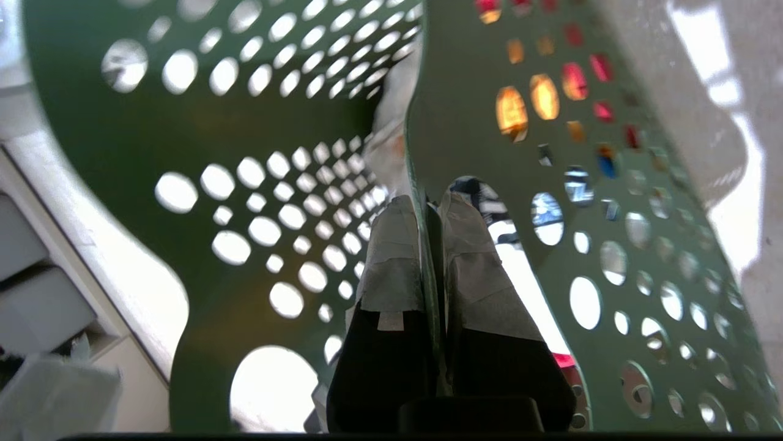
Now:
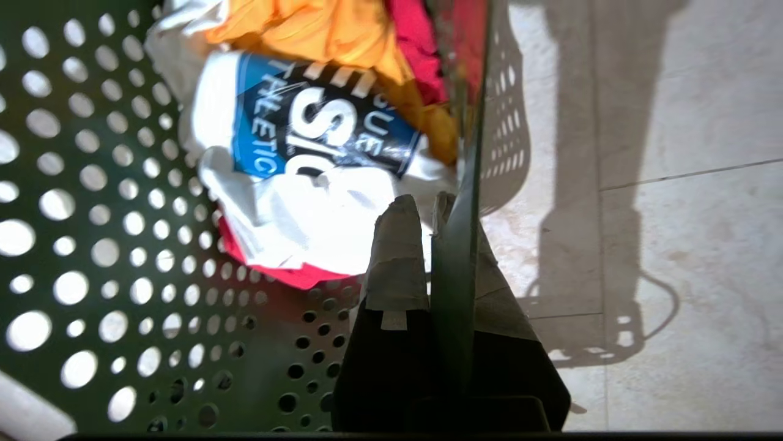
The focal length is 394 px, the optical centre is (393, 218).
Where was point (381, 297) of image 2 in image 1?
on the gripper
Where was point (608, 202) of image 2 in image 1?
out of view
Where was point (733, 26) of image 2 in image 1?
out of view
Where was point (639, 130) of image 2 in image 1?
out of view
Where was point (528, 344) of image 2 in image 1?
on the gripper
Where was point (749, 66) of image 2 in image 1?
out of view
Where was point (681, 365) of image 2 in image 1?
out of view
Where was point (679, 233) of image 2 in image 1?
out of view
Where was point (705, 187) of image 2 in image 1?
out of view
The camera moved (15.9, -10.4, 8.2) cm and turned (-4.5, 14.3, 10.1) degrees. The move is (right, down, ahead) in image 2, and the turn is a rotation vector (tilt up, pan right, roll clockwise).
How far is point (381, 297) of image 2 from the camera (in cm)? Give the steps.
Same point in image 1: it moves with the camera, so can't triangulate
Depth by eye ≈ 9.1 cm
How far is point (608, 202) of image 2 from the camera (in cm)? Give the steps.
Same point in image 1: out of view, so can't triangulate
Depth by eye ≈ 42.3 cm
